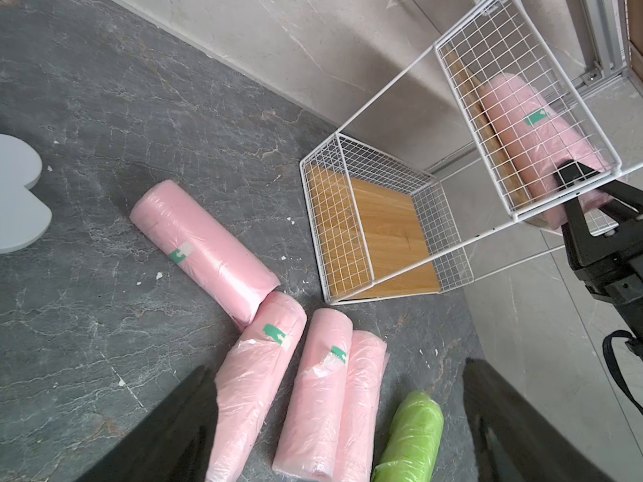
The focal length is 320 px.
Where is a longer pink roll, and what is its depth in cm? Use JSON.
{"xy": [310, 433], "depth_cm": 26.5}
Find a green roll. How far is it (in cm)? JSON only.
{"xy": [401, 480], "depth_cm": 31.2}
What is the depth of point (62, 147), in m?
0.26
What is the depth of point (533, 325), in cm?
64.8
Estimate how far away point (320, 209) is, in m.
0.44
